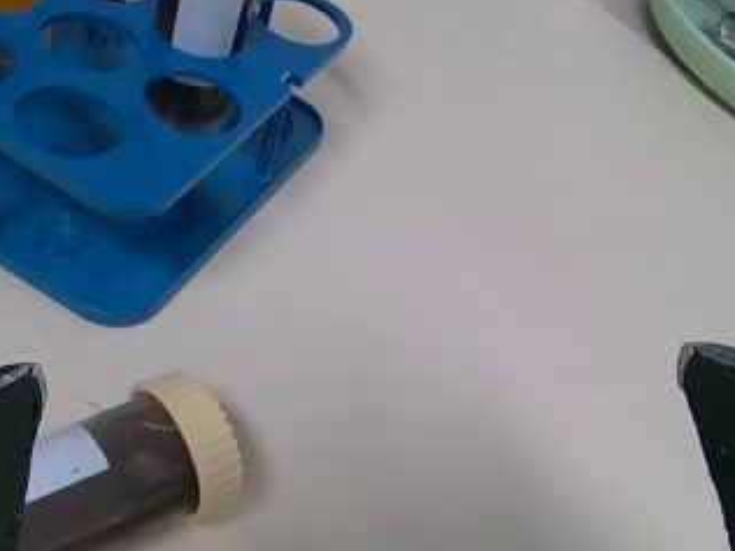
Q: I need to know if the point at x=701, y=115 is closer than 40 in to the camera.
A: yes
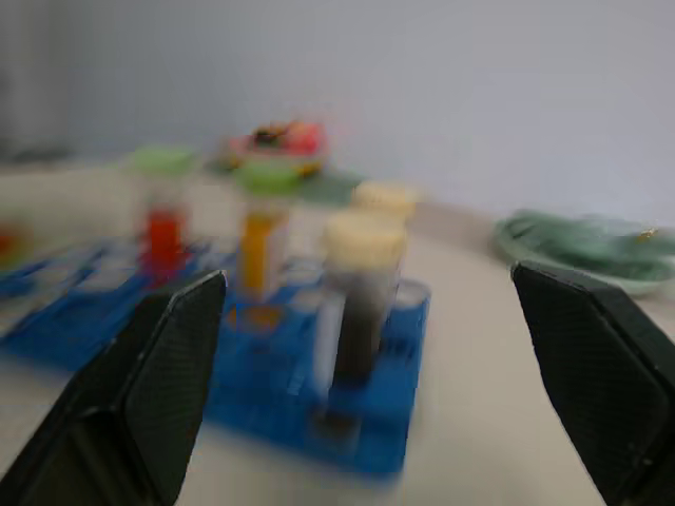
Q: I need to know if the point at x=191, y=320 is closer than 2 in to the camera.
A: no
